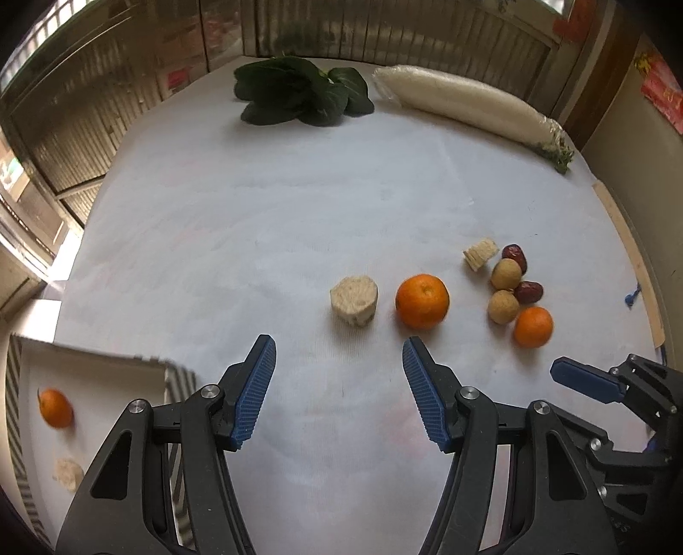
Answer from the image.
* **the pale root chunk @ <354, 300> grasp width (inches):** 1.0
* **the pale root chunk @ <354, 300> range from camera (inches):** 5.7
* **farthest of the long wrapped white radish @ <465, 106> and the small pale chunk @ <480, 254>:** long wrapped white radish
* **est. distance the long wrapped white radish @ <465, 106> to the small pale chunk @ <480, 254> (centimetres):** 23.3
